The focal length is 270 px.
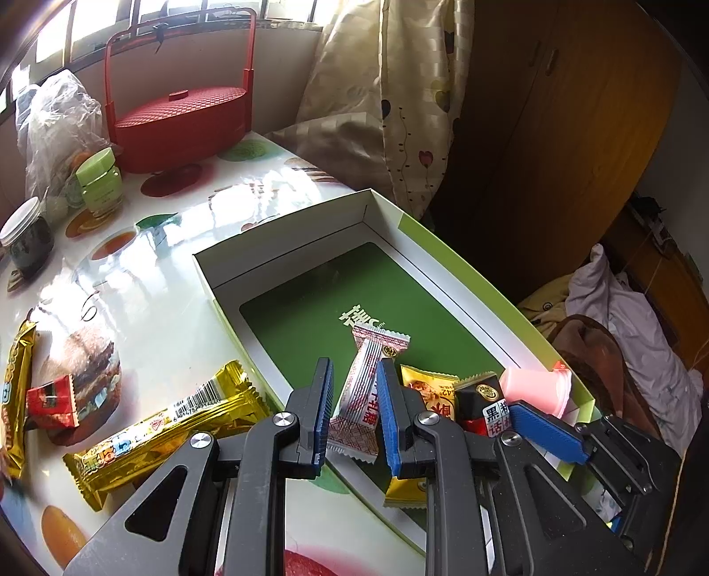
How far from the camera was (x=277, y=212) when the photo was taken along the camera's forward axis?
233 millimetres

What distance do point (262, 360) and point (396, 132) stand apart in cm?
53.3

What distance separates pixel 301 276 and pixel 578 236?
2.783ft

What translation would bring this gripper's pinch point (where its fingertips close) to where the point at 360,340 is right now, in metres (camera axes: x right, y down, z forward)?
(0.005, -0.011, 0.022)

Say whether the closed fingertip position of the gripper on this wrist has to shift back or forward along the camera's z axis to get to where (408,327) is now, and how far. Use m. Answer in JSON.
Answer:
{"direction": "forward", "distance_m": 0.049}

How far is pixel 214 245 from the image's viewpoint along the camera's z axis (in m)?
0.146

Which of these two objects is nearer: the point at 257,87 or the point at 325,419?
the point at 325,419

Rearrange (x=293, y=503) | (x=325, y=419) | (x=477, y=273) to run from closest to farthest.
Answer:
(x=325, y=419) → (x=293, y=503) → (x=477, y=273)

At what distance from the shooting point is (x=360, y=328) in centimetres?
16.0

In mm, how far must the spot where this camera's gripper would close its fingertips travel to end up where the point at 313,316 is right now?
53

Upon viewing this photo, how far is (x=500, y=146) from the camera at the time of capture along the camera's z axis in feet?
2.032

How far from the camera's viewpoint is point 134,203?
8.52 inches

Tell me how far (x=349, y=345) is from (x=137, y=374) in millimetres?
138

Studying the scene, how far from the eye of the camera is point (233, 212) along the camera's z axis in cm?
22.5

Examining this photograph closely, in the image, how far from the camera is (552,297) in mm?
690

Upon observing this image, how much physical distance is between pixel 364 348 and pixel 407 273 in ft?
0.289

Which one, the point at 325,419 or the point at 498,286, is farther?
the point at 498,286

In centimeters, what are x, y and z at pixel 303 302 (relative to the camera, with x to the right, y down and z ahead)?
(-3.2, 0.3, 17.6)

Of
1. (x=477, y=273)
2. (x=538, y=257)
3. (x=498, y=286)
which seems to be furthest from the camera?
(x=498, y=286)

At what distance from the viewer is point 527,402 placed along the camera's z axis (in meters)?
0.121

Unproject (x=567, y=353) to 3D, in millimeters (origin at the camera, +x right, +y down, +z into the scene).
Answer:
(524, 135, 501)

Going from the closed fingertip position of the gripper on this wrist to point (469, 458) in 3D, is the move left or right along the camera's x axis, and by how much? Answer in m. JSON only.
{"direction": "right", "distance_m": 0.032}

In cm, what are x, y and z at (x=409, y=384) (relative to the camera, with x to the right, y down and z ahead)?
(3.0, 4.5, 13.5)

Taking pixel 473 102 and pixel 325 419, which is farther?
pixel 473 102

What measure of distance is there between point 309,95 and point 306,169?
1.313 ft

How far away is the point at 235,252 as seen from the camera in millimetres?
162

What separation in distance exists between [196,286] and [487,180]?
834mm
